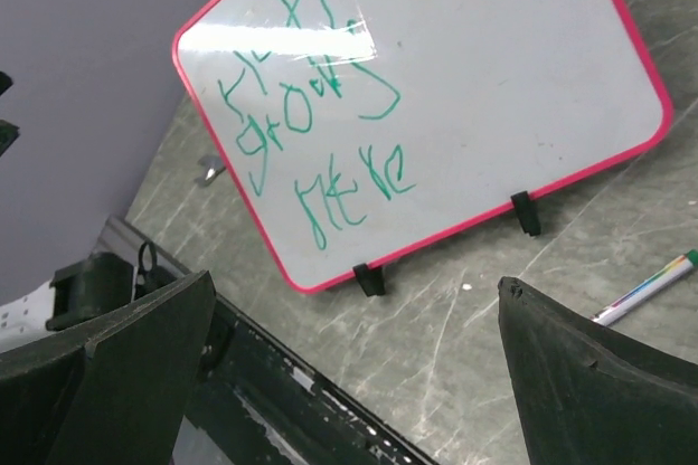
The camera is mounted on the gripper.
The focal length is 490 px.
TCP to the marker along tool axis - 10.2 centimeters
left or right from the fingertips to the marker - right
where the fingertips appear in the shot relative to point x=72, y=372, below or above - above
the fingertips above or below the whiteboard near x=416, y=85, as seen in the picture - below
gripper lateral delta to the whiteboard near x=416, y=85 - right by 4.0 centimeters
